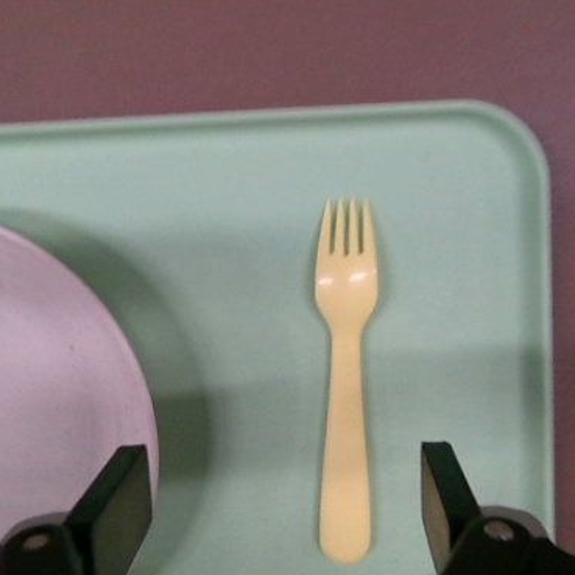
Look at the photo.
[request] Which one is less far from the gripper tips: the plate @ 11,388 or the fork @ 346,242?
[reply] The fork.
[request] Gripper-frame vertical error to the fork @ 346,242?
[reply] Up: 4.9 cm.
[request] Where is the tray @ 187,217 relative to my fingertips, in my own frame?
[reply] Left: 4.8 cm, up: 5.9 cm, forward: 10.7 cm.
